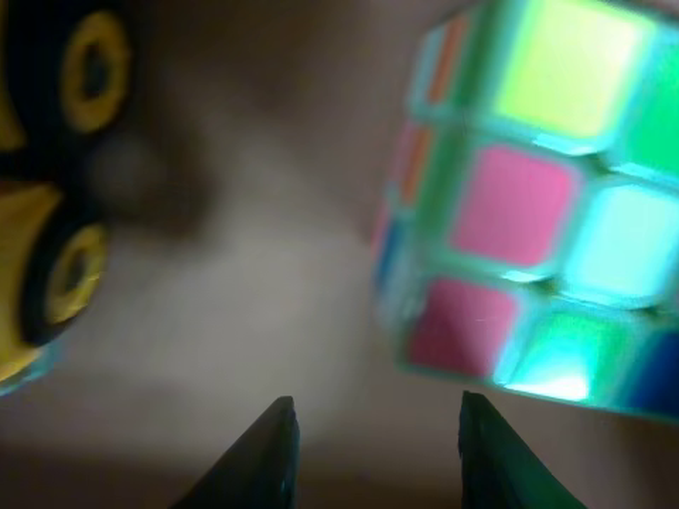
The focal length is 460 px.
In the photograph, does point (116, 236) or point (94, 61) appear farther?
point (116, 236)

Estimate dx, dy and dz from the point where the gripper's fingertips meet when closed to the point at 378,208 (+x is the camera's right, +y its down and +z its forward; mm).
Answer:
(5, -46, 24)

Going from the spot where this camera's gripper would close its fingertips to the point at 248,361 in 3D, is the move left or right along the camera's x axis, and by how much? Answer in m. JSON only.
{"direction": "left", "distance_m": 0.031}

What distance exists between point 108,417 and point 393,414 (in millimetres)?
84

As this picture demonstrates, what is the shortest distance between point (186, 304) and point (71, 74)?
0.210 feet

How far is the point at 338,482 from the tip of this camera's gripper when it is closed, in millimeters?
68

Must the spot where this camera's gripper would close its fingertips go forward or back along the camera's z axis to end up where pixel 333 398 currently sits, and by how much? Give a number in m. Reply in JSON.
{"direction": "forward", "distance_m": 0.044}

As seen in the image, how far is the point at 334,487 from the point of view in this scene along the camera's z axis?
150mm

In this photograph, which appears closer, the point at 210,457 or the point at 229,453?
the point at 229,453

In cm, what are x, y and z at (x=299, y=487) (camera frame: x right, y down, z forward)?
(-1.3, 7.5, 14.9)

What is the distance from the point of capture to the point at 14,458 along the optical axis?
140mm

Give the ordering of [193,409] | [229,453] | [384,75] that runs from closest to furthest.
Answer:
[229,453] → [384,75] → [193,409]

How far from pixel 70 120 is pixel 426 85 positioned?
7.0 cm

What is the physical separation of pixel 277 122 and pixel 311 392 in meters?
0.078

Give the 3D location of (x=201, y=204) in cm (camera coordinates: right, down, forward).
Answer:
(-3.4, -1.3, 11.7)

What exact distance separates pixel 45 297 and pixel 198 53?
61 millimetres

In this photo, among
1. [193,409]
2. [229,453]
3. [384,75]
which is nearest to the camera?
[229,453]

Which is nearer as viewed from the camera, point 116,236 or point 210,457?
point 116,236

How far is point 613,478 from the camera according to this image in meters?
0.150

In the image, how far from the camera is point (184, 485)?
0.147m

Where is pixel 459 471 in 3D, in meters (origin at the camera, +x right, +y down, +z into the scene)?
(0.018, 0.033, 0.069)

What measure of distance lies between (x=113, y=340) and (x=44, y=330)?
0.132 feet

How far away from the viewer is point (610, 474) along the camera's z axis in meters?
0.150

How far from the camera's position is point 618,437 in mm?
144

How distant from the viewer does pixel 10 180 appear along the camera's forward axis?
0.267 feet

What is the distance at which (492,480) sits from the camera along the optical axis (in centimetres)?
6.3

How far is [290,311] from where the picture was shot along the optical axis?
12.8 centimetres
